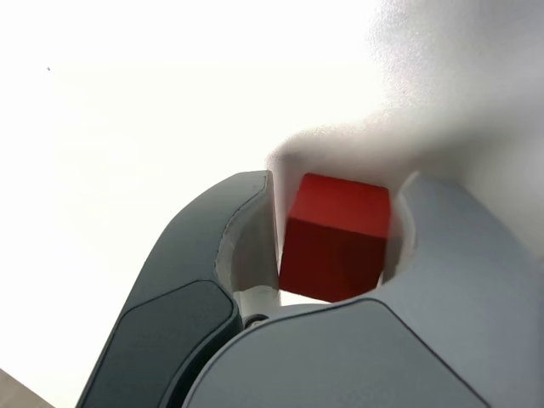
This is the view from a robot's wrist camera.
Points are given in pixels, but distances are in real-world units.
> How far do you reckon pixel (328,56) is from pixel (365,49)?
1.3 centimetres
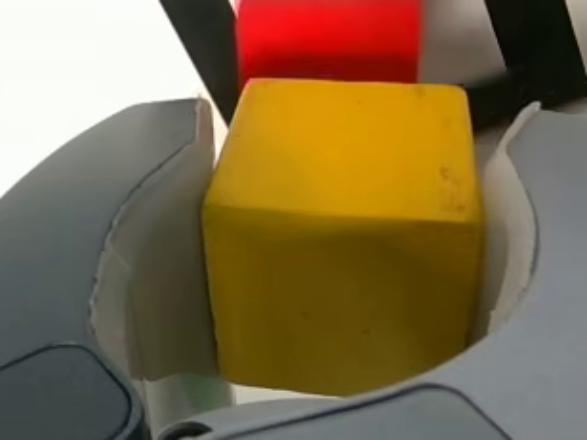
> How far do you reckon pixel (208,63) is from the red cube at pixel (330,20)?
6.3 centimetres
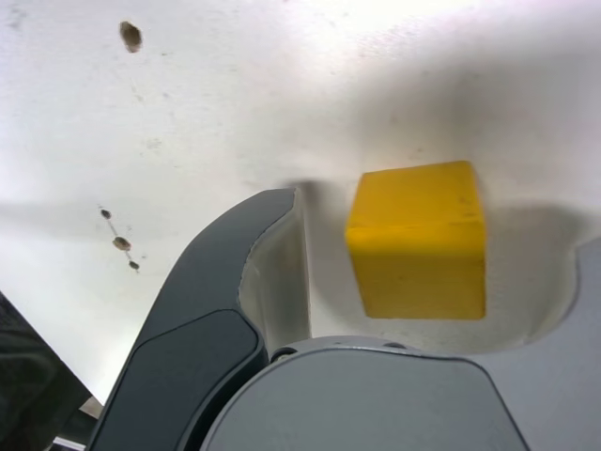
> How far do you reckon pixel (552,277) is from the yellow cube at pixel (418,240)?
8.0 centimetres
